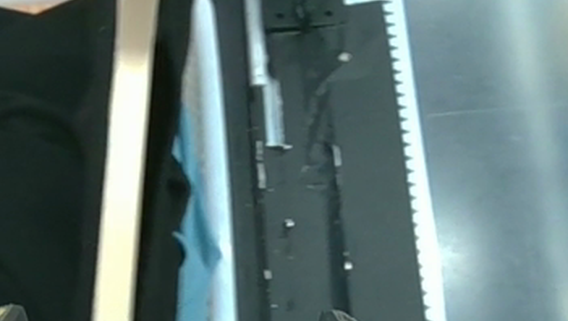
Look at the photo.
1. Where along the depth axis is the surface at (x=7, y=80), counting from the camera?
Roughly 41.6 centimetres.
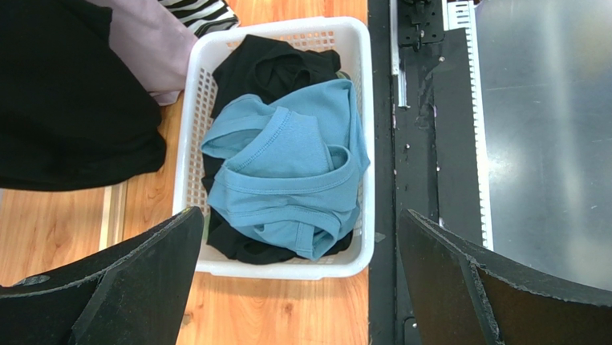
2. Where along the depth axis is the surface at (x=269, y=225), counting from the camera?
Roughly 40.0 centimetres.
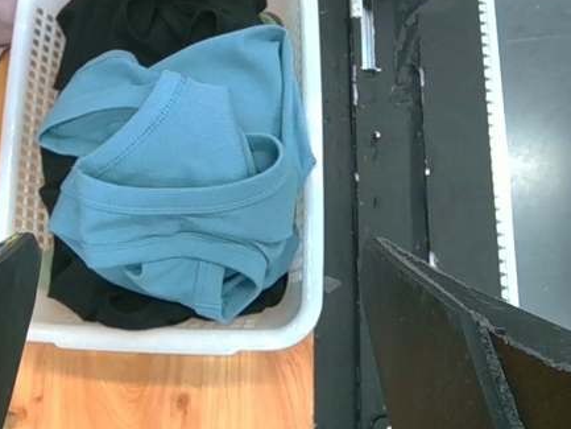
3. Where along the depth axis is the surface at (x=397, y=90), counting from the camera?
Roughly 54.2 centimetres.
